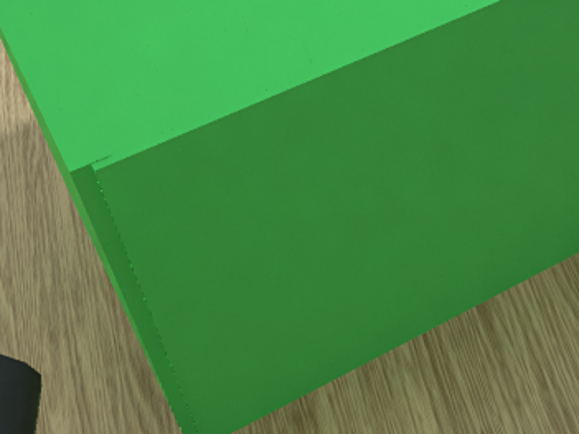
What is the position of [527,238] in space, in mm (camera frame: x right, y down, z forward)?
(150, 14, 620)

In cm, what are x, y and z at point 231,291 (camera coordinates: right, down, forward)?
(-2.8, 3.6, 49.0)

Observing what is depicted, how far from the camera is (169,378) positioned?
541 millimetres

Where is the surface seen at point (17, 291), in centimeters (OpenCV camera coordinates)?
(-18.4, 5.0, 69.8)

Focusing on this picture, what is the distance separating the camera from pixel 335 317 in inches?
22.58

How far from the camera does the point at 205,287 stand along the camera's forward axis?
47.6cm

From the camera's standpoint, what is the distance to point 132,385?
0.66 meters

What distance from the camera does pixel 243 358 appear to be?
55.7 cm

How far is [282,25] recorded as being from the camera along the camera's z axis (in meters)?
0.40

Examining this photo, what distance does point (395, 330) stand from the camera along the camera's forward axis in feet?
2.08

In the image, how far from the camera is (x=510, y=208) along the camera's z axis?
22.53 inches

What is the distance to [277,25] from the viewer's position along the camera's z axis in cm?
40.3
